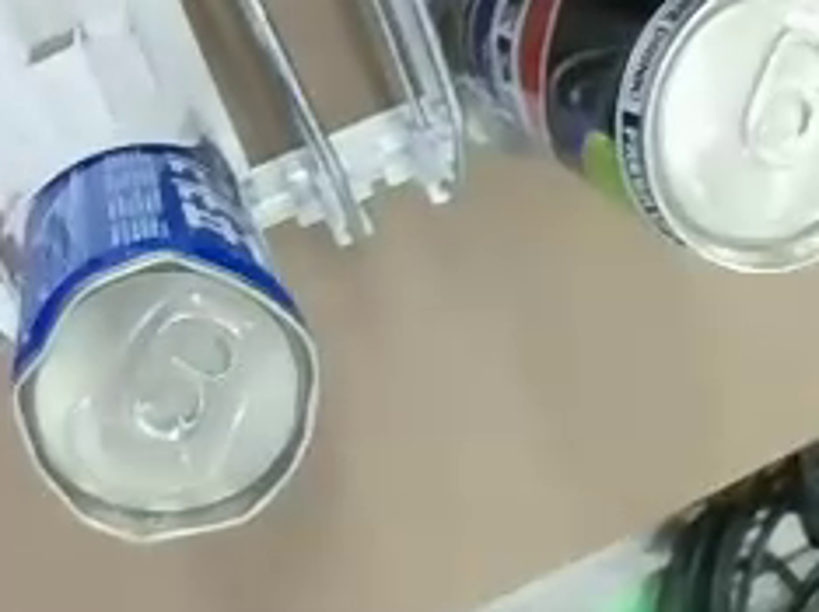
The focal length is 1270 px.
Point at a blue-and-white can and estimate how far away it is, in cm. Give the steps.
Location: (166, 361)
Endpoints: (19, 342), (313, 342)
Apparent size = 313 − 19 = 294 px
True size ≈ 4.9 cm
Distance from the camera = focal length × true size / apparent size = 1270 × 4.9 / 294 = 21.2 cm
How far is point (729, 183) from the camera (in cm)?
21.0
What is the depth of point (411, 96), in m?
0.340
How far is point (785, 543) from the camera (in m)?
0.592
